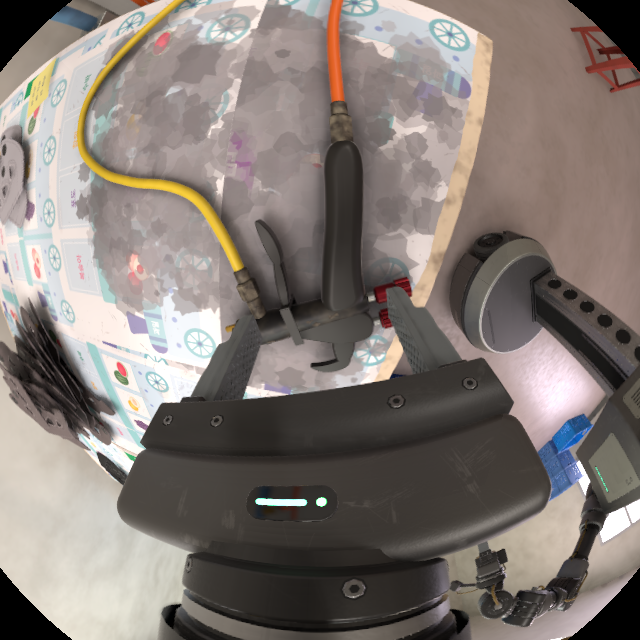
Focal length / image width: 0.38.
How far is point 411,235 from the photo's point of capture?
19.1cm

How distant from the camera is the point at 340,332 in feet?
0.692

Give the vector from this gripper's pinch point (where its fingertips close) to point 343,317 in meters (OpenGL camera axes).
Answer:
(0.019, -0.001, -0.050)

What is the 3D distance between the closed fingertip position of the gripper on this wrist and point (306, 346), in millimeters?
105

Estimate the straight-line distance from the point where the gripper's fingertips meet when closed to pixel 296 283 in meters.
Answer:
0.074

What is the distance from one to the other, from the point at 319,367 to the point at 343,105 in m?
0.230

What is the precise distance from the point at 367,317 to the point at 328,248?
6.7 cm

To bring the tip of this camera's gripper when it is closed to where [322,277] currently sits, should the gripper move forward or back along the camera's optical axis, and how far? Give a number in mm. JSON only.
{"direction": "forward", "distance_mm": 39}

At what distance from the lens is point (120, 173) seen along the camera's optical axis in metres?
0.153

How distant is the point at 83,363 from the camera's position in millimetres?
289

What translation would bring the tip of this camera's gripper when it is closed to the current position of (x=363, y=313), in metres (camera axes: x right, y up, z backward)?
(0.036, 0.002, -0.049)

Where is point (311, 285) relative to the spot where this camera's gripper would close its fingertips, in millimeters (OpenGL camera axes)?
(-8, 28, -65)

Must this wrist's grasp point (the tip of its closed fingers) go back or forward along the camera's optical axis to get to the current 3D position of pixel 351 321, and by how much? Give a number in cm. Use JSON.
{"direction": "forward", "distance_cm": 5.3}

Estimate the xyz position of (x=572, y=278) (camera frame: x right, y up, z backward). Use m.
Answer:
(1.587, 0.261, -0.924)

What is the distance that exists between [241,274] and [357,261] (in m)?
0.094

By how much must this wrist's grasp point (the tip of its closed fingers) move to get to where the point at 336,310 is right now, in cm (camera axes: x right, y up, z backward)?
(1.3, 0.5, -4.6)

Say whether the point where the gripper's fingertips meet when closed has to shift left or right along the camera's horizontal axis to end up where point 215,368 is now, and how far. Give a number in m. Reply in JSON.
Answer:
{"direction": "left", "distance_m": 0.050}

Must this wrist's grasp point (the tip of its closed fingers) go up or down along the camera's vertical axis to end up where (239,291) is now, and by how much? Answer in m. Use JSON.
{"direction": "up", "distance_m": 0.021}

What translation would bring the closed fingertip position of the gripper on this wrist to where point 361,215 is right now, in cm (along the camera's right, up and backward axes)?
(2.9, 7.2, -1.1)

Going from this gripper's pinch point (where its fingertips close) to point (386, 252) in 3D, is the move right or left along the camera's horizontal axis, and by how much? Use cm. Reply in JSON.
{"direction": "right", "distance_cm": 5.7}
